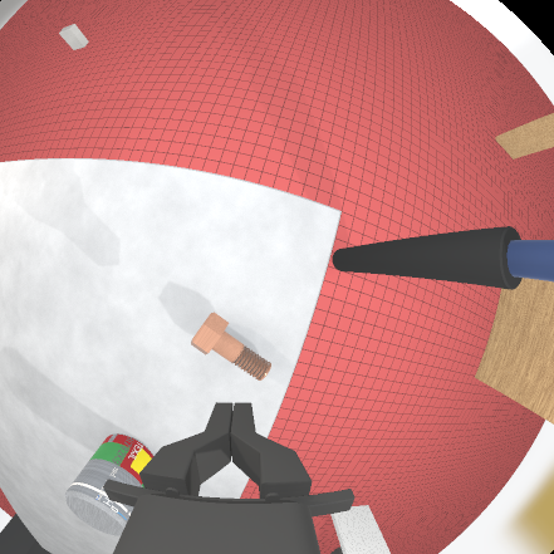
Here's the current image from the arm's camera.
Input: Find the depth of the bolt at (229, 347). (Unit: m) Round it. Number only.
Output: 0.19
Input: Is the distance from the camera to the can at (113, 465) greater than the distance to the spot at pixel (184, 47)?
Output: No.
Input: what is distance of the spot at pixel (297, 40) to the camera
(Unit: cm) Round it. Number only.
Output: 88
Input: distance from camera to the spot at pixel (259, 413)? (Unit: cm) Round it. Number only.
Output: 22
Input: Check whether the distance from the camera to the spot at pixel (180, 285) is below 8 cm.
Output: No.
